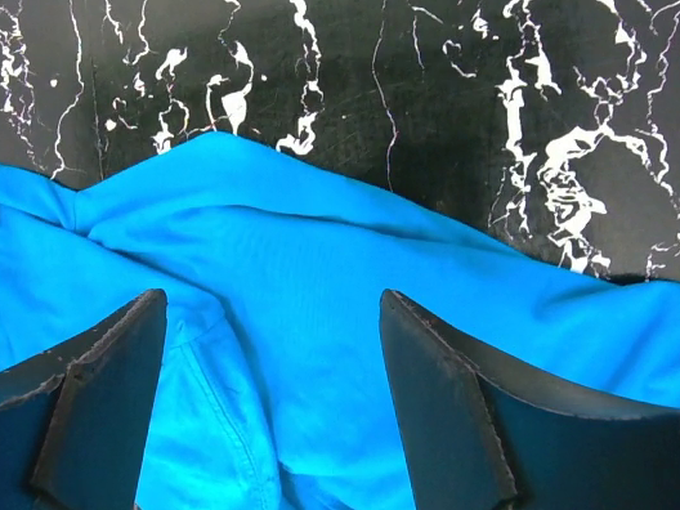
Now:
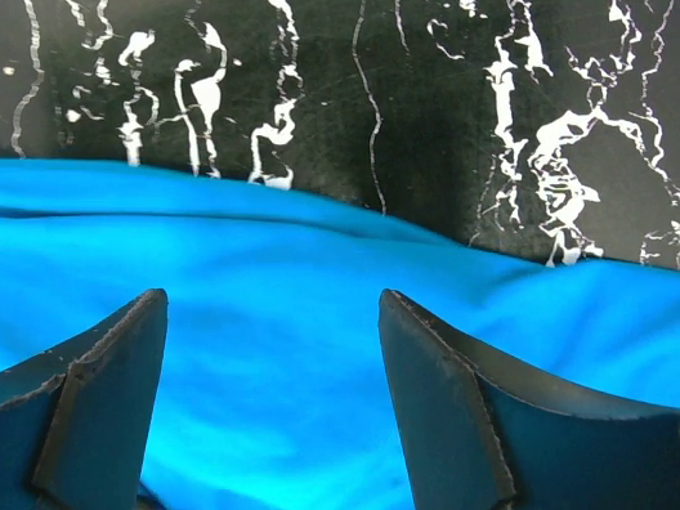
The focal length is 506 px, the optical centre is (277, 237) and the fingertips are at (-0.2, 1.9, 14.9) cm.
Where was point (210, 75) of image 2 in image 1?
[239, 89]
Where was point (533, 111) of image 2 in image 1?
[542, 126]
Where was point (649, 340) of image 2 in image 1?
[655, 348]
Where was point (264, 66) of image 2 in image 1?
[289, 81]
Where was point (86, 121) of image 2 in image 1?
[123, 130]
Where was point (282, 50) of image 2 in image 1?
[306, 67]
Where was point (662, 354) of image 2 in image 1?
[662, 361]
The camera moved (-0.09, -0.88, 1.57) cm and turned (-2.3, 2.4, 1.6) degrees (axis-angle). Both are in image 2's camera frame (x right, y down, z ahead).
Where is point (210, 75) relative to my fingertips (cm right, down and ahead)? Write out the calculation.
In image 1: (239, 89)
Lens distortion: small
With the camera's turn undone = (239, 89) rotated by (2.3, -2.4, -1.6) degrees = (213, 67)
Parallax in y = 67 - 75 = -8 px, too small to triangulate
Depth ≈ 26.3 cm
Right of the camera = (x - centre x) · depth / focal length = (210 - 277) · 26.3 / 506 = -3.5 cm
Down from the camera = (y - centre y) · depth / focal length = (75 - 237) · 26.3 / 506 = -8.4 cm
From the fingertips = (right, down, depth) - fingertips = (-3.5, -8.4, 26.3) - (-0.2, 1.9, 14.9) = (-3.3, -10.3, 11.4) cm
Between the fingers? no
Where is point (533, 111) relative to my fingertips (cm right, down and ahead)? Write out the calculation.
In image 1: (542, 126)
Lens distortion: small
With the camera's turn undone = (542, 126) rotated by (2.3, -2.4, -1.6) degrees = (515, 100)
Parallax in x = 515 - 533 = -18 px
Pixels from centre = 515 - 277 = 238 px
Depth = (focal length · move right - pixels from centre · move ahead) / parallax = (506 · (-0.09) - 238 · 1.57) / (-18) = (-45.54 - 373.66) / (-18) = -419.2 / (-18) = 23.3 cm
Right of the camera ≈ 12.0 cm
Down from the camera ≈ -5.9 cm
From the fingertips = (right, down, depth) - fingertips = (12.0, -5.9, 23.3) - (-0.2, 1.9, 14.9) = (12.2, -7.8, 8.4) cm
Between the fingers? no
